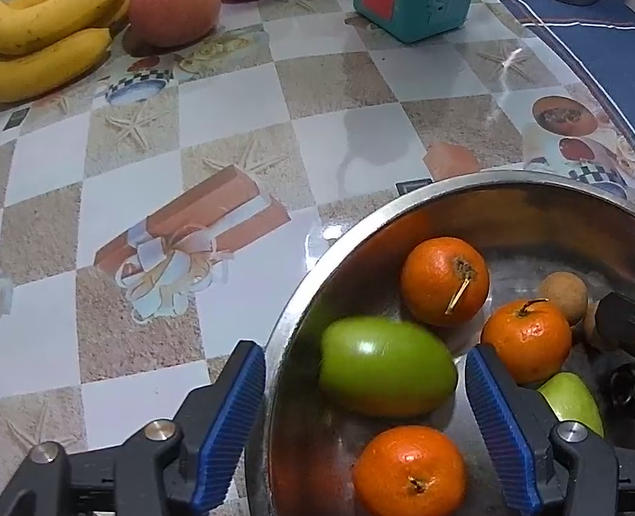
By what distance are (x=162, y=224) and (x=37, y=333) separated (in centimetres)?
9.2

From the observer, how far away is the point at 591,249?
0.178 meters

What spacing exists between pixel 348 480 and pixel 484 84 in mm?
252

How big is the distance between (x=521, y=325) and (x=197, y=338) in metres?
0.137

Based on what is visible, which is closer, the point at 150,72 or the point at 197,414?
the point at 197,414

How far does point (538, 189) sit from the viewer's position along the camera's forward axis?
0.174m

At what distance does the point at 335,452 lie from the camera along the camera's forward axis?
0.501ft

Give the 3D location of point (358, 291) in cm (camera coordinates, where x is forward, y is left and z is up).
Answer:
(16.7, -1.6, -1.4)

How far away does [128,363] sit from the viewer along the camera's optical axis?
17.6 cm

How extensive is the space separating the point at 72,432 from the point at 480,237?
0.215m

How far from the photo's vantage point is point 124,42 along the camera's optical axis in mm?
297

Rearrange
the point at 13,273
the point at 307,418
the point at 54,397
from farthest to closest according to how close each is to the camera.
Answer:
the point at 13,273 > the point at 54,397 > the point at 307,418

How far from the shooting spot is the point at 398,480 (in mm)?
121

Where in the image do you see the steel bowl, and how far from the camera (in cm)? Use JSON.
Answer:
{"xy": [525, 184], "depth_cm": 17.3}

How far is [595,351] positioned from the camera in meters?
0.165

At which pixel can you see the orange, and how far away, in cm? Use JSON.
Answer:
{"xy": [409, 476], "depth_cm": 12.1}

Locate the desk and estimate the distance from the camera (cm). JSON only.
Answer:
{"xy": [149, 167], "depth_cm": 22.5}

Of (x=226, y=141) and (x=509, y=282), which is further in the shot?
(x=226, y=141)

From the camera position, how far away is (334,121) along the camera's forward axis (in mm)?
233

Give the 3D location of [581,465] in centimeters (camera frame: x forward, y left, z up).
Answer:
(5.8, -4.7, -3.9)
